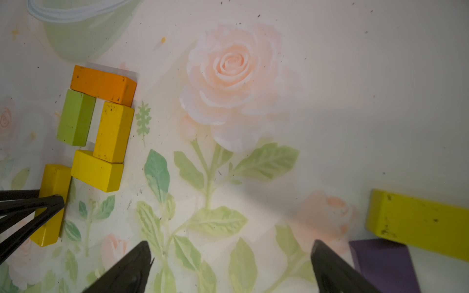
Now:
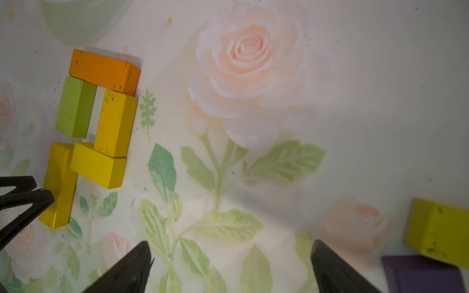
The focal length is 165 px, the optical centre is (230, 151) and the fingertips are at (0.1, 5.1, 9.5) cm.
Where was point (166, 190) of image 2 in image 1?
[161, 192]
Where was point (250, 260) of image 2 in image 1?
[237, 252]
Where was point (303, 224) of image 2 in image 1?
[282, 217]
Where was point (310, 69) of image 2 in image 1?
[284, 81]
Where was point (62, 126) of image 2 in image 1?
[63, 135]
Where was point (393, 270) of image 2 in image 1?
[356, 251]
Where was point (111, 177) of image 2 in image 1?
[109, 181]
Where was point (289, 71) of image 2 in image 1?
[266, 83]
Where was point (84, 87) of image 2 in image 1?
[85, 99]
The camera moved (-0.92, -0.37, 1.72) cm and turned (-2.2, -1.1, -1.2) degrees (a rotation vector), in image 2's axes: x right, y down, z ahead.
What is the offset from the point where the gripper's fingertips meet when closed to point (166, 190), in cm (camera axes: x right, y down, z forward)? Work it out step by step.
In image 1: (161, 192)
Lens distortion: small
Without the rotation = (161, 192) rotated by (2.2, 1.1, 1.2) degrees = (164, 184)
Disparity in y = 184 - 190 = -6 px, too small to triangulate
Depth ≈ 16.1 cm
Right of the camera ≈ -6.2 cm
Down from the camera ≈ 3.5 cm
From the fingertips = (right, down, depth) - fingertips = (-6.2, 3.5, 16.1) - (0.1, 5.1, 9.5) = (-6.3, -1.6, 6.6) cm
Between the fingers? no
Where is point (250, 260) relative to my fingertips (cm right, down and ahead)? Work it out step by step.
In image 1: (237, 252)
Lens distortion: small
Without the rotation = (237, 252) rotated by (2.2, 1.1, 1.2) degrees = (238, 244)
Disparity in y = 244 - 260 = -16 px
Pixels from centre = 244 - 151 = 93 px
Depth = (focal length · move down - pixels from centre · move ahead) / disparity = (165 · (-0.37) - 93 · 1.72) / (-16) = (-61.05 - 159.96) / (-16) = -221.01 / (-16) = 13.8 cm
Right of the camera ≈ 1.7 cm
Down from the camera ≈ 8.5 cm
From the fingertips = (right, down, depth) - fingertips = (1.7, 8.5, 13.8) - (0.1, 5.1, 9.5) = (1.6, 3.4, 4.3) cm
Between the fingers? no
